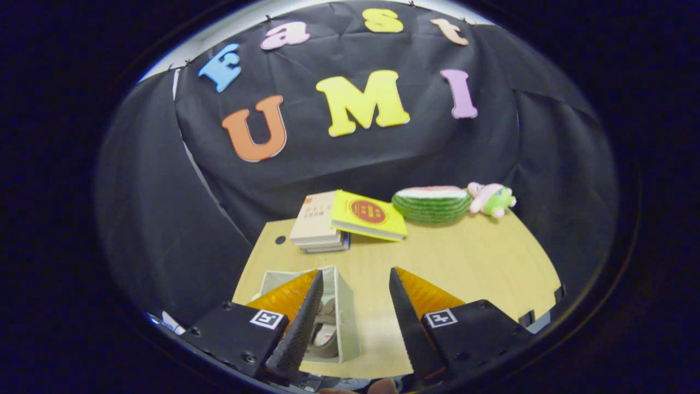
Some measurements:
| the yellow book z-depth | 565 millimetres |
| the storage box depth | 382 millimetres |
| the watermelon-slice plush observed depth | 541 millimetres |
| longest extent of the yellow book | 256 millimetres |
